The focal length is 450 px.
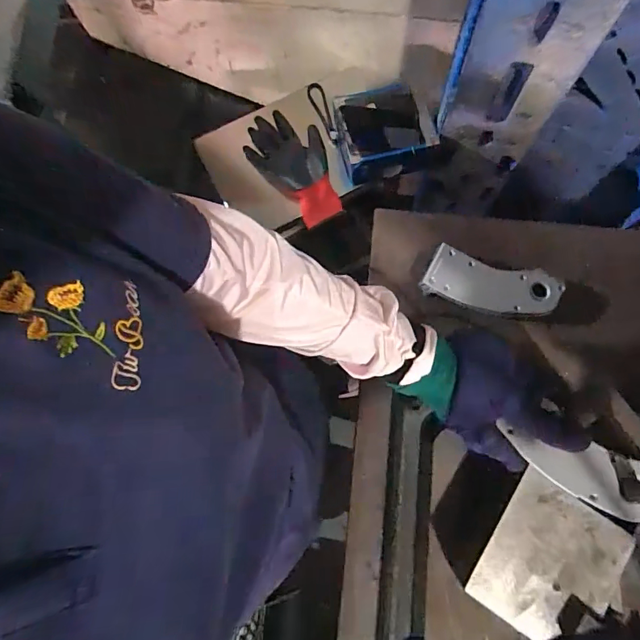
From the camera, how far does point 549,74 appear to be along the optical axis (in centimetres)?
52.6

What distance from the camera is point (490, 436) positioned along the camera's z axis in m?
0.45

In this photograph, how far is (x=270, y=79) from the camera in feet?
2.87

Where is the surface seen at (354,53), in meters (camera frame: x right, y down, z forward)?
(0.062, -0.473, 0.763)

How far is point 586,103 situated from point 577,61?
305mm

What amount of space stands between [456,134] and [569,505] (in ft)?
1.78

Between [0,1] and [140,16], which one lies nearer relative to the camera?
[0,1]

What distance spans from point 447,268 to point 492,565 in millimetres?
332

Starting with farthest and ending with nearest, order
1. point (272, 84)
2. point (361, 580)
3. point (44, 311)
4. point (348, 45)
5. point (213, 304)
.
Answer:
point (272, 84) → point (348, 45) → point (361, 580) → point (213, 304) → point (44, 311)

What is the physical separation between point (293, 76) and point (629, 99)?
607mm

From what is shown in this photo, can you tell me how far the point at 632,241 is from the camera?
23.91 inches

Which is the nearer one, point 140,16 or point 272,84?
point 140,16

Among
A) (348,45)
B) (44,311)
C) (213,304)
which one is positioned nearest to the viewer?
(44,311)

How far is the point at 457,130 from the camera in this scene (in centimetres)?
68.9

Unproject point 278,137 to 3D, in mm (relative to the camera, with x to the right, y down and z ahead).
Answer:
(-71, -324, 781)

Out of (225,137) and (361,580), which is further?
(225,137)

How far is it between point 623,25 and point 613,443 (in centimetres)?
55.6

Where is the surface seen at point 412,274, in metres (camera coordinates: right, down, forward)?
(0.133, -0.067, 0.635)

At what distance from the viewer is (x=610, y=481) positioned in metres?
0.43

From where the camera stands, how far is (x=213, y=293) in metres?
0.33

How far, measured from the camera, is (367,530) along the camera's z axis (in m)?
0.60

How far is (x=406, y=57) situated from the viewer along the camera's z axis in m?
0.77

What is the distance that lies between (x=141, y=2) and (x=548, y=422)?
85.9 centimetres
